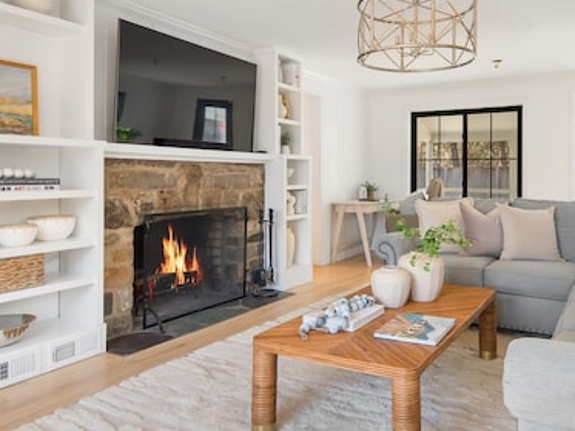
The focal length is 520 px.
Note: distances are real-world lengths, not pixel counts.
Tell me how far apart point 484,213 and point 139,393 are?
288 cm

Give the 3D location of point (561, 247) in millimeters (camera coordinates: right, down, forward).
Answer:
(2022, 233, 3633)

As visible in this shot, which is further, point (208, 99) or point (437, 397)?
point (208, 99)

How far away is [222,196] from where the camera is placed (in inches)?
177

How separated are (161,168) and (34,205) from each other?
0.90 metres

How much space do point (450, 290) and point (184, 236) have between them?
2.17 metres

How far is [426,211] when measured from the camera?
3993mm

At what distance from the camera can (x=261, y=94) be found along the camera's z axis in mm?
4881

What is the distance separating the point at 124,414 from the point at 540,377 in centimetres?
182

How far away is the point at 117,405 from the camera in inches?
97.0

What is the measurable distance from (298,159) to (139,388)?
9.79 ft

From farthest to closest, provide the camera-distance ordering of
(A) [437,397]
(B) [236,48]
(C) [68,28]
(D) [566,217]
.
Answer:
(B) [236,48] > (D) [566,217] > (C) [68,28] > (A) [437,397]

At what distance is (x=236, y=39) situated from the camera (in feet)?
15.0

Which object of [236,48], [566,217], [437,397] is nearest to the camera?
[437,397]

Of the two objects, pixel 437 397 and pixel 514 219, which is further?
pixel 514 219

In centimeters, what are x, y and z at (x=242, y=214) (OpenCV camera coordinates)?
(-38, -1, 470)

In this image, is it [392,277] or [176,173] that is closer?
[392,277]

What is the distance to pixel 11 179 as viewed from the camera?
286 cm

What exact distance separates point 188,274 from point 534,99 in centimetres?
451

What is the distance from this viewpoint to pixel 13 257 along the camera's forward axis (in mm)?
2897

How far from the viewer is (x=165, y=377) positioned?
2778 mm

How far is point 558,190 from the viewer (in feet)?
19.2

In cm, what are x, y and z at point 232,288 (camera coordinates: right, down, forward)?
(-47, 64, 462)
